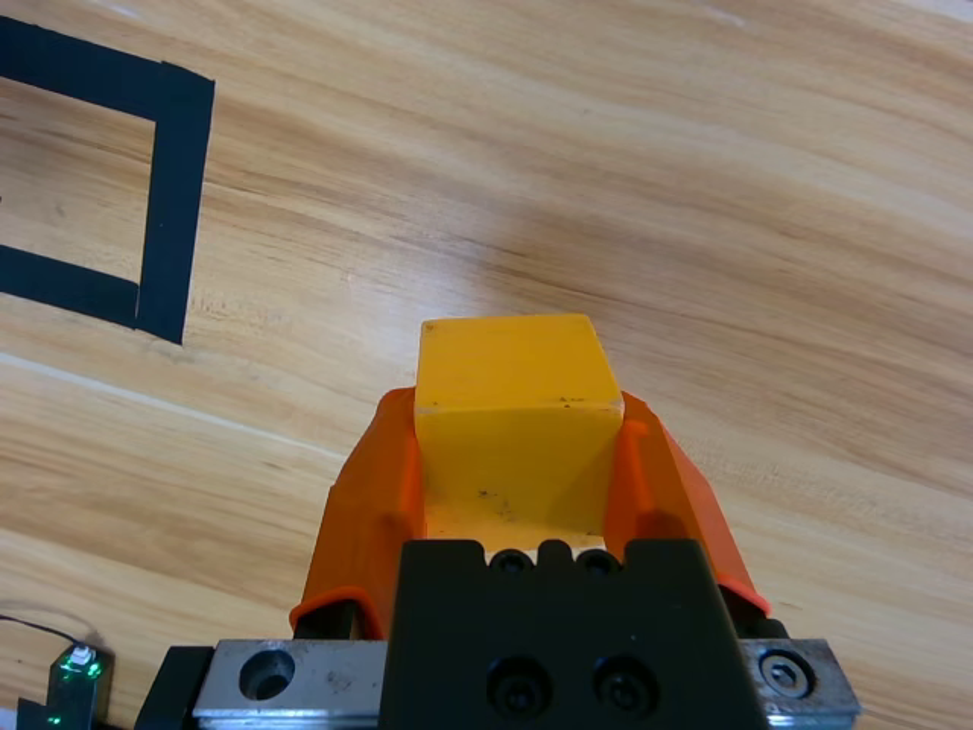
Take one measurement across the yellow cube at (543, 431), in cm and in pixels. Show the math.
True size: about 4.1 cm
Endpoints: (419, 436), (619, 428)
Size in the image = sqrt((619 - 419)^2 + (436 - 428)^2) = 200 px
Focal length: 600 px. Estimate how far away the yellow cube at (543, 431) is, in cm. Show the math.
Distance from the camera = focal length * true size / size in the image = 600 * 4.1 / 200 = 12.3 cm
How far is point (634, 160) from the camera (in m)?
0.207
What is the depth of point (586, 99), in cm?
20.2
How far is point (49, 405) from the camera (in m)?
0.258
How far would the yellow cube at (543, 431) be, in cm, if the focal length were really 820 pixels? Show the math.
Distance from the camera = focal length * true size / size in the image = 820 * 4.1 / 200 = 16.8 cm
